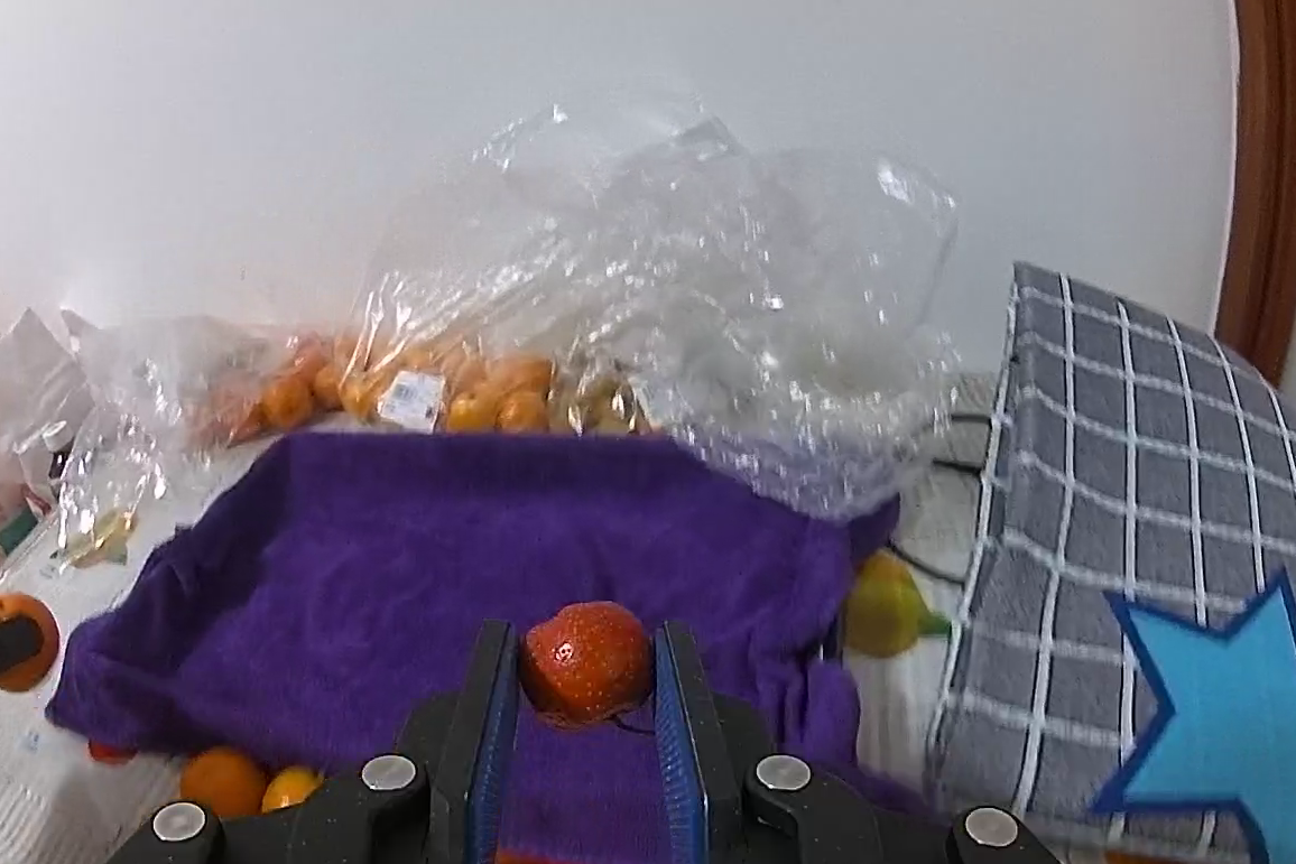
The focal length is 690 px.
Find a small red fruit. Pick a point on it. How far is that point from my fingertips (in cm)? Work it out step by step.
Where the fingertips would meet: pixel (590, 655), depth: about 12.9 cm
Small red fruit: pixel (586, 661), depth: about 11.2 cm
Forward = object depth - fingertip depth = 11.2 - 12.9 = -1.7 cm
Right of the fingertips: about -0.1 cm
Down from the fingertips: about -0.4 cm
Total distance = sqrt(forward^2 + right^2 + down^2) = sqrt((-1.7)^2 + (-0.1)^2 + (-0.4)^2) = 1.7 cm
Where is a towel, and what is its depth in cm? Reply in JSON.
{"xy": [332, 591], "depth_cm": 33.7}
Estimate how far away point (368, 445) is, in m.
0.403
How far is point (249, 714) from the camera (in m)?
0.232
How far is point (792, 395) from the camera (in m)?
0.348
